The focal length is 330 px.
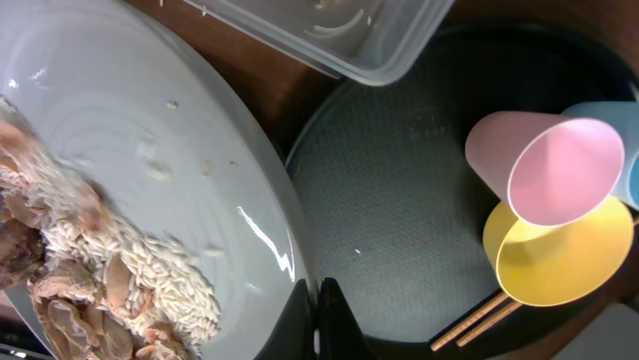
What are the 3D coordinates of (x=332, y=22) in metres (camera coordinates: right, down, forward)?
(0.009, -0.119, 0.244)

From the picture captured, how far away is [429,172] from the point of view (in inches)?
11.71

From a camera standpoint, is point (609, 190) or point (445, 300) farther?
point (445, 300)

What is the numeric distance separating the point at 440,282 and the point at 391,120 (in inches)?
7.34

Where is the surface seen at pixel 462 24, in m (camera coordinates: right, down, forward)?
(0.109, -0.120, 0.247)

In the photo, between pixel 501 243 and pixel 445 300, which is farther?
pixel 445 300

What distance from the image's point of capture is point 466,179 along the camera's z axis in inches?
11.93

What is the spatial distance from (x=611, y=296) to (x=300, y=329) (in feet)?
1.553

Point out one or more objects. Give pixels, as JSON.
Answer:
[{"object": "clear plastic box", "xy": [339, 35]}, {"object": "pale grey plate", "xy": [151, 150]}]

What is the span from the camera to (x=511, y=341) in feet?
1.222

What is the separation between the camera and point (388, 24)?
24.1cm

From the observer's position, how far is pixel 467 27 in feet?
0.812

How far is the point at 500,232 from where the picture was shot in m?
0.290

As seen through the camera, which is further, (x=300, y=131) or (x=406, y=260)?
(x=406, y=260)

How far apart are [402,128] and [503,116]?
80 mm

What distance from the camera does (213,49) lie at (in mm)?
250

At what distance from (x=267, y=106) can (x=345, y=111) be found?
0.066m

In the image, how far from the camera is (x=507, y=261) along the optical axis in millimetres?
326
